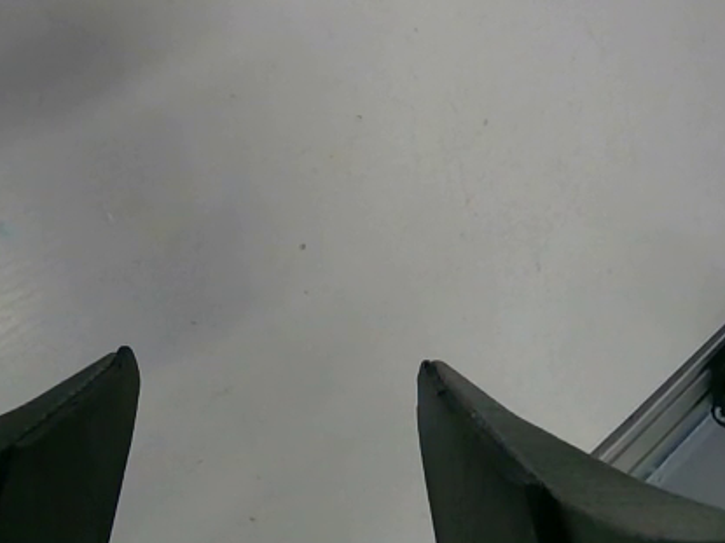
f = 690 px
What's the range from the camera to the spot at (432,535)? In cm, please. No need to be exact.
43 cm

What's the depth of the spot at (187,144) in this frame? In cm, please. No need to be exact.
27 cm

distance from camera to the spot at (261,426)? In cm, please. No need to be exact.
33 cm

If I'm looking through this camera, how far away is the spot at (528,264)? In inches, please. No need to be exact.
16 in

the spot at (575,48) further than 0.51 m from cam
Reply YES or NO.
NO

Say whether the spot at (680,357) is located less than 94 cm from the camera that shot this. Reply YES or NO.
YES

